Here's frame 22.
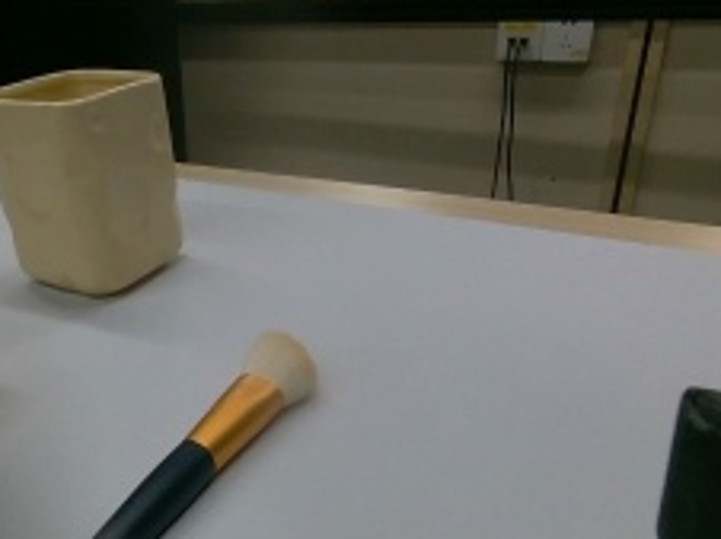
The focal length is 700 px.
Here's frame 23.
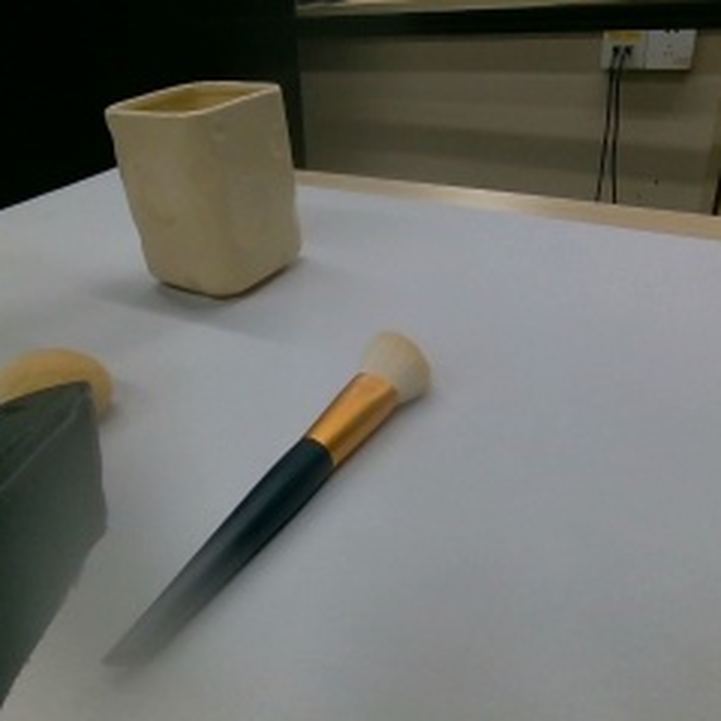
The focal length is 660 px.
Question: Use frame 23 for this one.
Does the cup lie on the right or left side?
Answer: Left

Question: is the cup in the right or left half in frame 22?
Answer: Left

